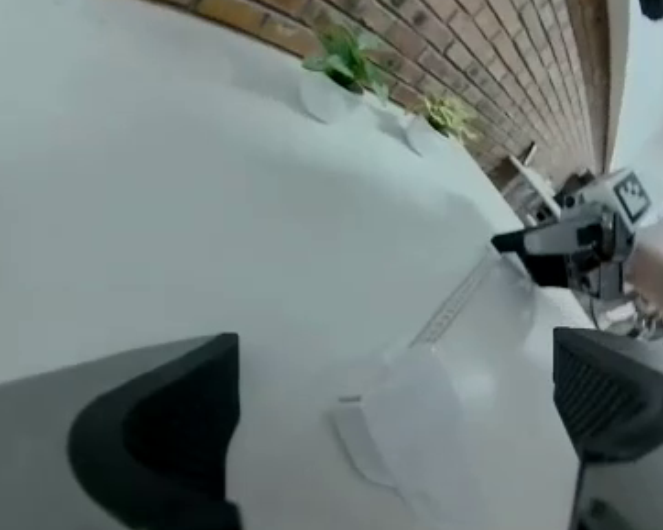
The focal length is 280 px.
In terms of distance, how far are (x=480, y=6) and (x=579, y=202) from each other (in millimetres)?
568

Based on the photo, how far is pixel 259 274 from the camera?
5.54 inches

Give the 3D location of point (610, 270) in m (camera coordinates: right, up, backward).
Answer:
(0.311, -0.025, -0.215)

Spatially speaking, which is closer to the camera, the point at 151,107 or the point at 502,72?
the point at 151,107

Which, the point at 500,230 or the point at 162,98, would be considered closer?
the point at 162,98

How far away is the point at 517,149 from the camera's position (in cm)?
111.7

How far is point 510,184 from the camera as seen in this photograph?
125.1 centimetres

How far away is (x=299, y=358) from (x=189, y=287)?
0.057 meters

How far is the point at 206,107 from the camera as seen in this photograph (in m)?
0.171

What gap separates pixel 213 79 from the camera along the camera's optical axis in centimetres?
18.7

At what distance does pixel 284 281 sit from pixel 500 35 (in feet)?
2.786

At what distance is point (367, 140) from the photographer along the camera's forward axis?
27.7cm

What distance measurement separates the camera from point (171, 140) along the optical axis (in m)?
0.145

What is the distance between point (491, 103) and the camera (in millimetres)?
740

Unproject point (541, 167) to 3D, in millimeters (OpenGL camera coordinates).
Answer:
(1476, 644, -1482)

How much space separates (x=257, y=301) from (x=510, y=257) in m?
0.326

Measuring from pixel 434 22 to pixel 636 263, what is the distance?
62.3 centimetres

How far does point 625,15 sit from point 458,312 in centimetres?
108.2

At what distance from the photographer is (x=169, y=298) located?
11.3cm

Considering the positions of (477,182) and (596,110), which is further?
(596,110)

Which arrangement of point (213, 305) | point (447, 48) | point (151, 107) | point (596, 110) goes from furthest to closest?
point (596, 110) > point (447, 48) > point (151, 107) > point (213, 305)

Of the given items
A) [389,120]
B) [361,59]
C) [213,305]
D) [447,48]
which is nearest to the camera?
[213,305]

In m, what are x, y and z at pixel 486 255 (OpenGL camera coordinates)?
(0.179, 0.005, -0.288)
